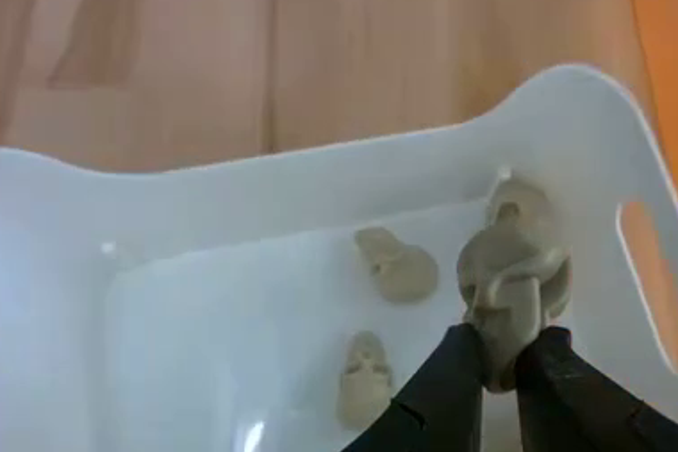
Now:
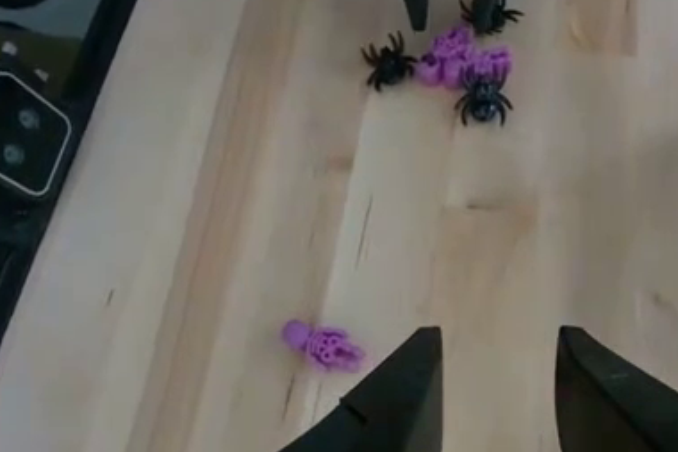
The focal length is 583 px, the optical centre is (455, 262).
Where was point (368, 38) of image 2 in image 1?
out of view
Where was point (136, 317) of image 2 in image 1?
out of view
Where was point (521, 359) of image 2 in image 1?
out of view
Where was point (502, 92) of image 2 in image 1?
out of view
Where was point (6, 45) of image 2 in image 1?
out of view
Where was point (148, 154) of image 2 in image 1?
out of view
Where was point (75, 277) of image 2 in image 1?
out of view
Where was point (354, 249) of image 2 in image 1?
out of view
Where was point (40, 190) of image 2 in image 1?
out of view
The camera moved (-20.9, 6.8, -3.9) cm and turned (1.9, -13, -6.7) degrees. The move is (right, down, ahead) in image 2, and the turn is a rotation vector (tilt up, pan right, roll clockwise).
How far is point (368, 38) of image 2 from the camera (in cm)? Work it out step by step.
In image 1: out of view, so can't triangulate
Depth by eye ≈ 30.2 cm
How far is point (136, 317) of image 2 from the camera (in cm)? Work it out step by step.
In image 1: out of view, so can't triangulate
Depth by eye ≈ 25.4 cm
